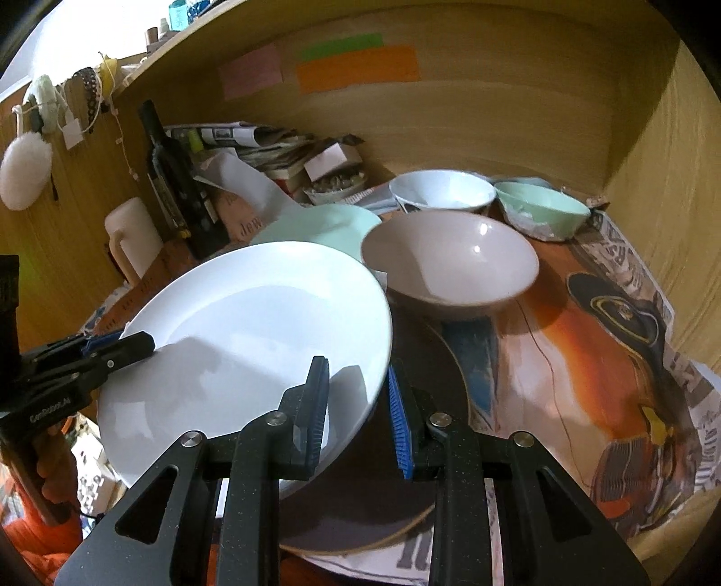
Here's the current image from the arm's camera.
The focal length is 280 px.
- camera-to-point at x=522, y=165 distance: 342 millimeters
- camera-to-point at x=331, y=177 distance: 419 millimeters
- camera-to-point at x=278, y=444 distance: 70 millimeters
